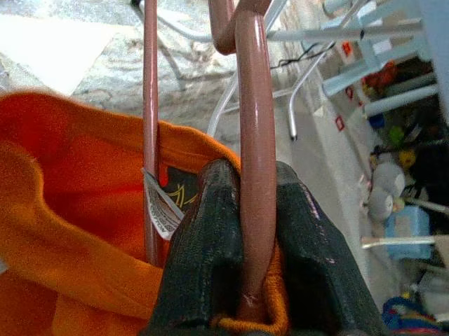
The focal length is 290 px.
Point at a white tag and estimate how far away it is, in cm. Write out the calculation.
Position in the image: (163, 211)
Edges: (148, 212), (168, 196)
Apparent size = √((168 - 148)² + (212 - 196)²) = 26 px
Real size ≈ 1.0 cm
Distance from the camera = focal length × real size / apparent size = 290 × 1.0 / 26 = 11.2 cm
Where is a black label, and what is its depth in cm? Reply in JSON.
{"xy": [178, 185], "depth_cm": 12.1}
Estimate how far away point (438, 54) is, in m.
0.30
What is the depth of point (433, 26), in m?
0.29
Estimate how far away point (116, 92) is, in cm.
80.8
